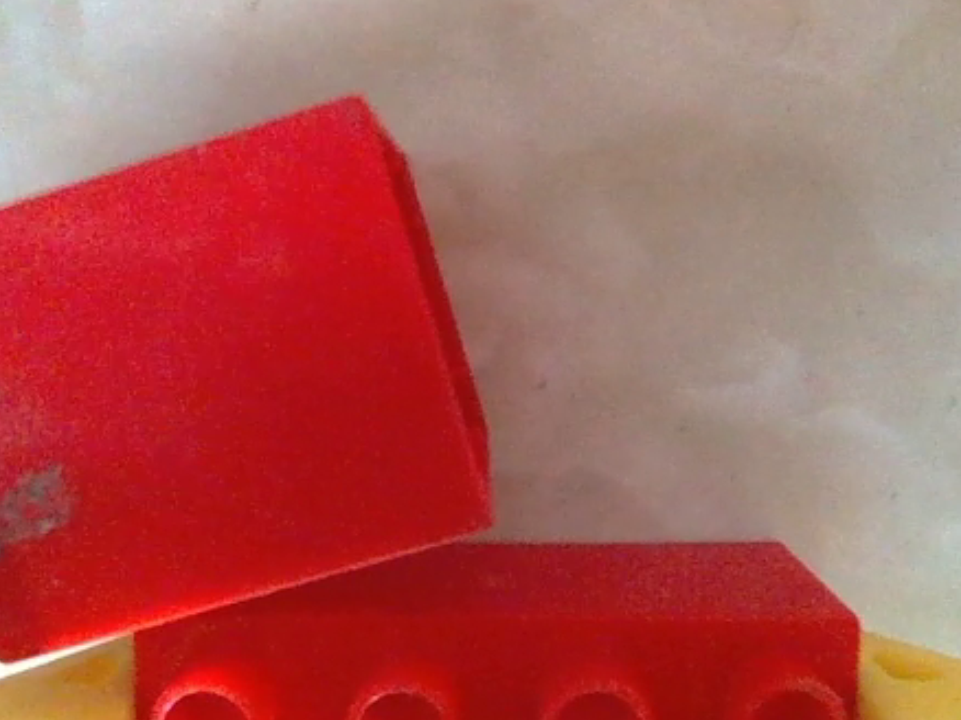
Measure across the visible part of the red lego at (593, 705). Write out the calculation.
Physical span: about 6.0 cm
Opposite edges: (134, 705), (856, 705)
Span in pixels = 856 - 134 = 722 px
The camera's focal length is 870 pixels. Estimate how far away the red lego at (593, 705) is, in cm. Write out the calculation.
Depth = focal length * physical span / span in pixels = 870 * 6.0 / 722 = 7.2 cm
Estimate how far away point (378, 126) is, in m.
0.06
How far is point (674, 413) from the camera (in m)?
0.09
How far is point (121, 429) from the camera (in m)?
0.06
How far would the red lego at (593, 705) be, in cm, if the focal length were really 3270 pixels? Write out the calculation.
Depth = focal length * physical span / span in pixels = 3270 * 6.0 / 722 = 27.2 cm
